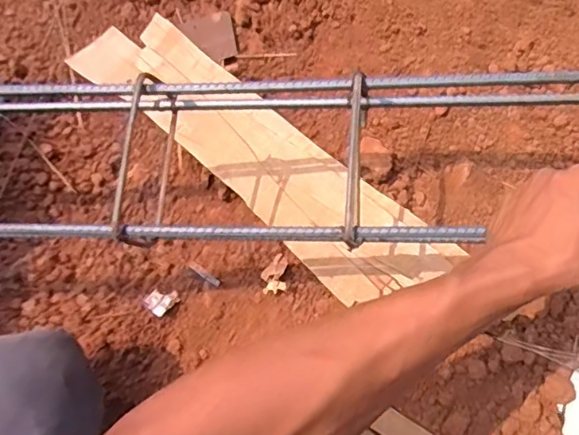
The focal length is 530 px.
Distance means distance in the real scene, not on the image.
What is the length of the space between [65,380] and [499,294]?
0.43 metres

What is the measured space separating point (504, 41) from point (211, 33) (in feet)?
1.40

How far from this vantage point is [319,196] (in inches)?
23.69

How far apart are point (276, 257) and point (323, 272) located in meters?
0.07

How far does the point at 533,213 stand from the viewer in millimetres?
346

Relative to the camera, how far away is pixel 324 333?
12.43 inches

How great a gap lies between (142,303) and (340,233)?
362 millimetres

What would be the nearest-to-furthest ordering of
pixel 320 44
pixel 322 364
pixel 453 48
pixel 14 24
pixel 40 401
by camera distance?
1. pixel 322 364
2. pixel 40 401
3. pixel 453 48
4. pixel 320 44
5. pixel 14 24

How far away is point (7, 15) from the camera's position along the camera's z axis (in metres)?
0.89

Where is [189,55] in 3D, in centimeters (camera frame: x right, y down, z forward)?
(-13.6, -23.1, 76.3)

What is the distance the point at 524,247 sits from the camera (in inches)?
13.14

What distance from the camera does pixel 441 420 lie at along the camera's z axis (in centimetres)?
53.3

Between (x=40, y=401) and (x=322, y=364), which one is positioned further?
(x=40, y=401)

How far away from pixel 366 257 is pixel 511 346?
0.572ft

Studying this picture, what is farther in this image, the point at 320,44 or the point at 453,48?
the point at 320,44

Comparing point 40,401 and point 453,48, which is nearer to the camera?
point 40,401

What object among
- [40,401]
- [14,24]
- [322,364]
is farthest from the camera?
[14,24]

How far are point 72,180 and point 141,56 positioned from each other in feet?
0.66

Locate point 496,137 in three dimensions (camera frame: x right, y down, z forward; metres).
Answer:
(0.233, -0.090, 0.563)

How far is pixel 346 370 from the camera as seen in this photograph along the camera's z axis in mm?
309

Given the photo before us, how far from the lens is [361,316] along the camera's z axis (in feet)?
1.05

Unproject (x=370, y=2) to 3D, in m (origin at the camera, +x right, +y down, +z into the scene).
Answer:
(0.107, -0.278, 0.659)

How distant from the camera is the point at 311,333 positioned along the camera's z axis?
31.6 centimetres
